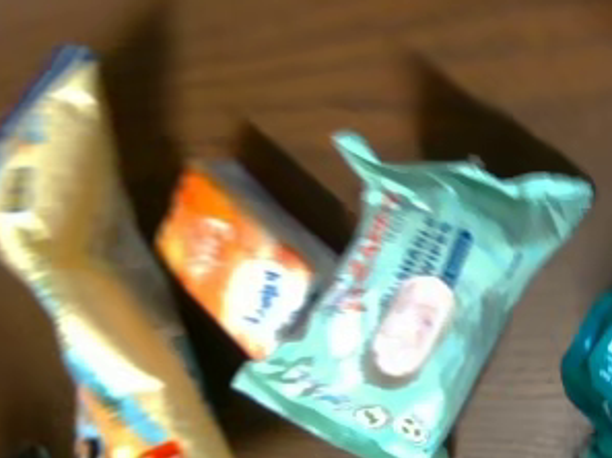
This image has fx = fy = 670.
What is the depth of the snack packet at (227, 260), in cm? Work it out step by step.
Real size ≈ 5.0 cm
Endpoints: (193, 296), (277, 208)
Apparent size = sqrt((277 - 193)^2 + (296 - 208)^2) = 122 px
Depth = focal length * real size / apparent size = 670 * 5.0 / 122 = 27.5 cm
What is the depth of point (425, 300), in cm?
20.9
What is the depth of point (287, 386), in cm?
23.6
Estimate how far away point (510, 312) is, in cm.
23.6
